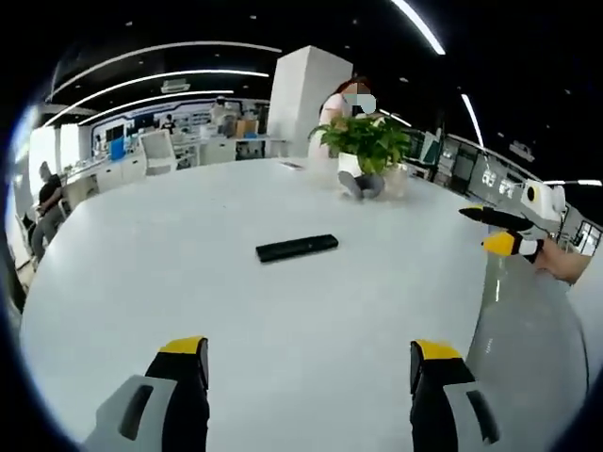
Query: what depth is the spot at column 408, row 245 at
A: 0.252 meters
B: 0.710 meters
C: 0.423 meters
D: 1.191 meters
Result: C
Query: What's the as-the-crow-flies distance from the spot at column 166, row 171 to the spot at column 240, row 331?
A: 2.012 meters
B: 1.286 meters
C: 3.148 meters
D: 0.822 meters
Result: A
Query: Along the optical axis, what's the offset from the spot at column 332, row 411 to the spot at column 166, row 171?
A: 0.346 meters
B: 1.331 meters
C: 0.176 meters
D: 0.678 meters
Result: B
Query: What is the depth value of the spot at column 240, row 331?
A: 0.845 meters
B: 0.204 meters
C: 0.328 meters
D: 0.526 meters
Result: B
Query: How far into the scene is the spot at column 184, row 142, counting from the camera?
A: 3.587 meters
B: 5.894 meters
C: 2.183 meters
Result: C
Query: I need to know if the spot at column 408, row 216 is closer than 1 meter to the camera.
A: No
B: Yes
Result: B
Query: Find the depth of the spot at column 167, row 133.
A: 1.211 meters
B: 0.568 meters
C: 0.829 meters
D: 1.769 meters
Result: A
